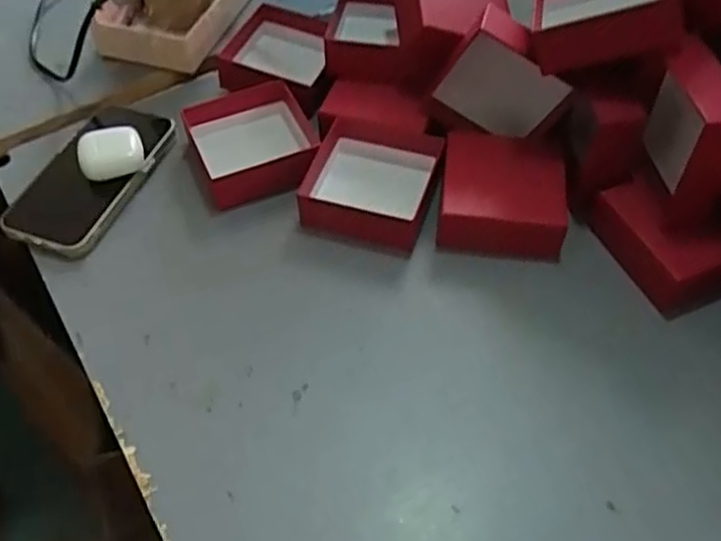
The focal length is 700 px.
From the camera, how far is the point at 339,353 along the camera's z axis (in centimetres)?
47.1

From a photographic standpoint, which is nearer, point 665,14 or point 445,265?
point 665,14

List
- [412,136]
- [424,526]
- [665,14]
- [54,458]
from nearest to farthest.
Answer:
[665,14] < [424,526] < [412,136] < [54,458]

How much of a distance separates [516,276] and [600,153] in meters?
0.101

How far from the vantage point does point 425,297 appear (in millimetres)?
486

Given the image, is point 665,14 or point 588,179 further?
point 588,179

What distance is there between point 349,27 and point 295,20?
0.073 metres

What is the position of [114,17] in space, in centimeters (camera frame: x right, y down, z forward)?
(-23.4, -24.0, 66.2)

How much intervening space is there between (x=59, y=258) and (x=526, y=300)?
0.337 meters

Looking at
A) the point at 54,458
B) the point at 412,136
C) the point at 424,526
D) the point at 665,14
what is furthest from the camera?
the point at 54,458

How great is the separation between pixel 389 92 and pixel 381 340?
202 mm

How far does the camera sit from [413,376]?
481 mm

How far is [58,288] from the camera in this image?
49.5 centimetres

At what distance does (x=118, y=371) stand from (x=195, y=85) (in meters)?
0.306

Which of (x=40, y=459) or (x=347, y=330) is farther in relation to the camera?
(x=40, y=459)

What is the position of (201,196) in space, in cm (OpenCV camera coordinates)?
(-12.5, -5.8, 54.7)

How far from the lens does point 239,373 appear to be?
0.458 meters

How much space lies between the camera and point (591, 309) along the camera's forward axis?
483mm

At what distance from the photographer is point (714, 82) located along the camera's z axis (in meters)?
0.415

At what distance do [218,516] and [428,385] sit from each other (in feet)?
0.565

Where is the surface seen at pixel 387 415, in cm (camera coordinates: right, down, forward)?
(1.9, 10.1, 48.4)

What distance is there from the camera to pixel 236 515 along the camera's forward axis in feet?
1.602

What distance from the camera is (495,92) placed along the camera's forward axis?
0.587 m
